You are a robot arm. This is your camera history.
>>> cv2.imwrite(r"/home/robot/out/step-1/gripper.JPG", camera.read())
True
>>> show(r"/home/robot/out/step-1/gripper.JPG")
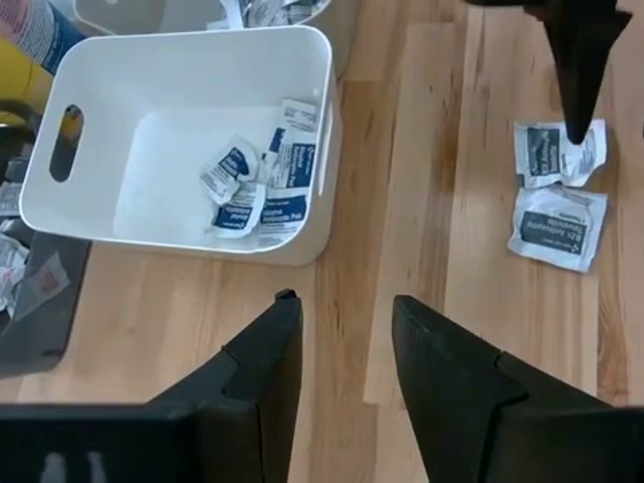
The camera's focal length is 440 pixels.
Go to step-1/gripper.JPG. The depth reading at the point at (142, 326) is 0.321 m.
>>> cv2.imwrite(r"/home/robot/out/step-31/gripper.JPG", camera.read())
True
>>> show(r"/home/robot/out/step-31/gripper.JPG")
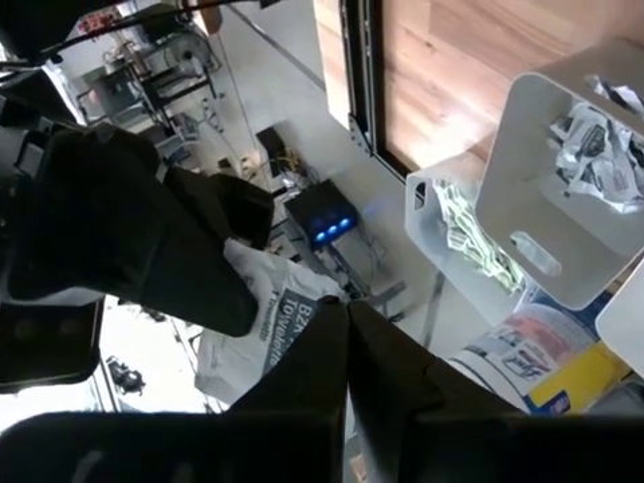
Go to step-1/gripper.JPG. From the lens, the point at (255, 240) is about 0.305 m away.
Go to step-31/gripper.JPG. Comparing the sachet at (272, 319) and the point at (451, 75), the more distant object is the point at (451, 75).
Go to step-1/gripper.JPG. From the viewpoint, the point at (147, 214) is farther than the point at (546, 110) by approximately 0.045 m.
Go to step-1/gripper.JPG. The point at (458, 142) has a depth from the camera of 0.302 m.
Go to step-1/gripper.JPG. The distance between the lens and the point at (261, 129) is 0.334 m.
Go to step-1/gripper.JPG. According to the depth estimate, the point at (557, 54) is 0.231 m from the camera.
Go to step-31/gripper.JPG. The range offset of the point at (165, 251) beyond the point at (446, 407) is 0.075 m.
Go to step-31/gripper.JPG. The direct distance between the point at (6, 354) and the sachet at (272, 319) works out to 0.124 m.
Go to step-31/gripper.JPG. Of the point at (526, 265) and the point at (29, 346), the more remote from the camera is the point at (526, 265).
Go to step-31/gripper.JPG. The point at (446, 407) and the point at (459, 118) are 0.523 m apart.
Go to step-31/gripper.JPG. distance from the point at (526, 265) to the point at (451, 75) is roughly 0.232 m
